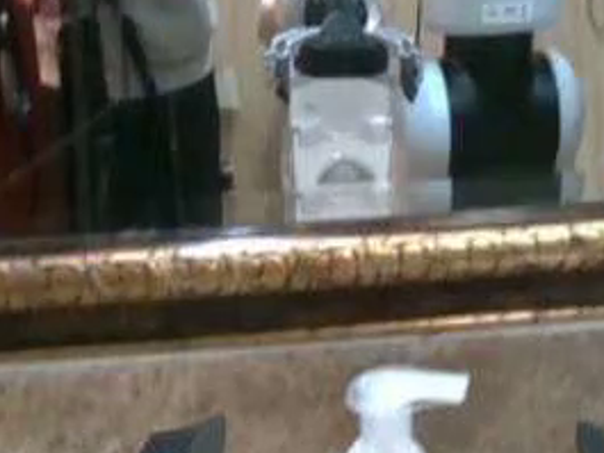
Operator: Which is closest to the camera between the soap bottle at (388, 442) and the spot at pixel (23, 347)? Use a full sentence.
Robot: Of the soap bottle at (388, 442) and the spot at pixel (23, 347), the shallower in depth is the soap bottle at (388, 442).
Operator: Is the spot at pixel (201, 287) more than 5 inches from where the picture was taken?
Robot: Yes.
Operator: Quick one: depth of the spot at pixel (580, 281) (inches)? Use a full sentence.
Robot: From the viewpoint of this photo, the spot at pixel (580, 281) is 11.2 inches away.
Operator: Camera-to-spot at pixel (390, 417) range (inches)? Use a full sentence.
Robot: The range from the camera to the spot at pixel (390, 417) is 9.3 inches.
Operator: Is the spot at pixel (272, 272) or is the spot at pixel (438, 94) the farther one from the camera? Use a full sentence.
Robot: Comparing the spot at pixel (272, 272) with the spot at pixel (438, 94), the object at greater depth is the spot at pixel (438, 94).
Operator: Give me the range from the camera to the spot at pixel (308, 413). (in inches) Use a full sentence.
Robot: The distance between the camera and the spot at pixel (308, 413) comes out to 12.2 inches.
